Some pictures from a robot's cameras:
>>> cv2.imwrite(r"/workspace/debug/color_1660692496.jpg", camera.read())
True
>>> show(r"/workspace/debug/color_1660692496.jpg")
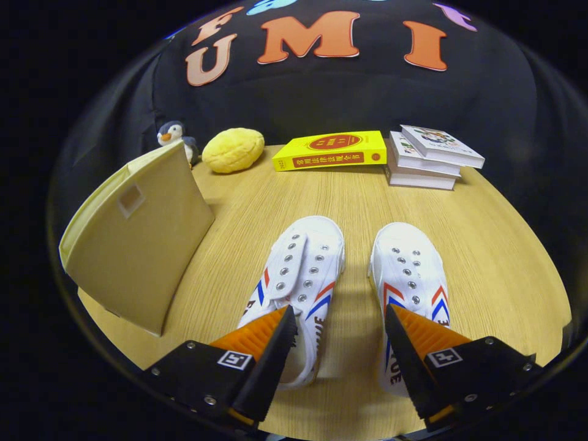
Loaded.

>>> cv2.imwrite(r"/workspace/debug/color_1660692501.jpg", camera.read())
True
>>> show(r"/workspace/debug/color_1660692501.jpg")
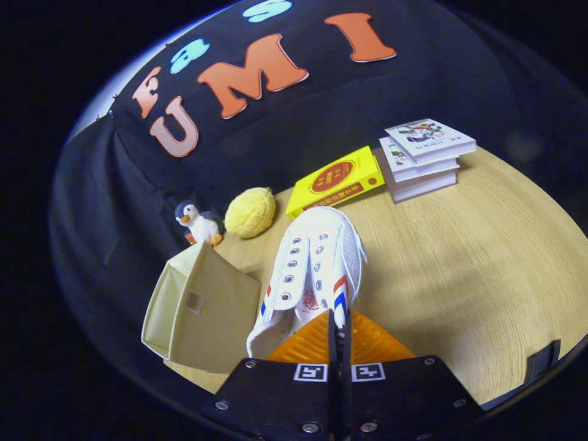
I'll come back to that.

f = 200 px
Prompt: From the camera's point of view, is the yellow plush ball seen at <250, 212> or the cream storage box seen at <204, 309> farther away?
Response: The yellow plush ball

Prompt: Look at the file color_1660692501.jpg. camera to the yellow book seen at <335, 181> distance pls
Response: 46.7cm

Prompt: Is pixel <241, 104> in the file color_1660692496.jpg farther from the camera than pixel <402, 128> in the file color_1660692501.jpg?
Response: Yes

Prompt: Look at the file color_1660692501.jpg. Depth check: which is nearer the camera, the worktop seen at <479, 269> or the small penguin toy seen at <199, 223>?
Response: The worktop

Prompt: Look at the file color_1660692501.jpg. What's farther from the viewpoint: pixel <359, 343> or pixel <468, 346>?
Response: Pixel <468, 346>

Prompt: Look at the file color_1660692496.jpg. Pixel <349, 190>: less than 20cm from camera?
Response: No

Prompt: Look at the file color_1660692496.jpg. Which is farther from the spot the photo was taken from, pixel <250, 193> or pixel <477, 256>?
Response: Pixel <250, 193>

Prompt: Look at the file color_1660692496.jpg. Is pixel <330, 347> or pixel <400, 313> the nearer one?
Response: Pixel <400, 313>

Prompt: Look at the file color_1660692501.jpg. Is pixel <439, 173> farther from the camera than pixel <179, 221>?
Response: No

